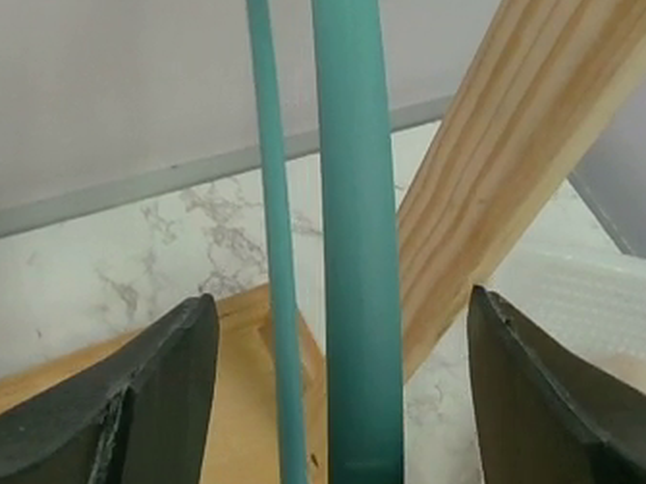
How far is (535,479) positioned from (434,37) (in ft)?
2.178

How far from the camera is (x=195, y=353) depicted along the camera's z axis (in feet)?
0.431

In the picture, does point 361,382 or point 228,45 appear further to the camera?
point 228,45

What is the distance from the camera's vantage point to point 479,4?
0.703 meters

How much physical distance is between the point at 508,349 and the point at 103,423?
63 millimetres

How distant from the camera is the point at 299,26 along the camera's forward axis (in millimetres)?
620

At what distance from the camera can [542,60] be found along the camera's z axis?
8.57 inches

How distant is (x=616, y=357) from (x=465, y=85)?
414mm

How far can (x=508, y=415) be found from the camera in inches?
4.54

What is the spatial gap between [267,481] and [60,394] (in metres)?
0.469

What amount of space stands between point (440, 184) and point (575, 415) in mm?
201

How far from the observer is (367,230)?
0.098 metres

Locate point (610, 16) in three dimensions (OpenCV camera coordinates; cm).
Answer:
(7.5, -5.9, 19.2)

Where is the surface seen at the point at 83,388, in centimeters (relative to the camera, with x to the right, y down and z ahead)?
(-3.1, 1.9, 10.1)

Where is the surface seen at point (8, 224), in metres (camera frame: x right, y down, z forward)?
(-0.258, -0.015, 0.629)

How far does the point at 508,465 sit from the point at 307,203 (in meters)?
0.575

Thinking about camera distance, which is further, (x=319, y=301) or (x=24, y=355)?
(x=319, y=301)

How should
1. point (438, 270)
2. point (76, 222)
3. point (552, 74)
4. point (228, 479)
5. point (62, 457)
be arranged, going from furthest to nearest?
point (76, 222), point (228, 479), point (438, 270), point (552, 74), point (62, 457)

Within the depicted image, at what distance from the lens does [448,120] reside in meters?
0.272

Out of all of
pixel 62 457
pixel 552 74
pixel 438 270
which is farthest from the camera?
pixel 438 270

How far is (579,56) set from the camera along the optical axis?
0.205 metres

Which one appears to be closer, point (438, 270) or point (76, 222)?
point (438, 270)

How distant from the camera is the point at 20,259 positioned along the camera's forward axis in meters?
0.607
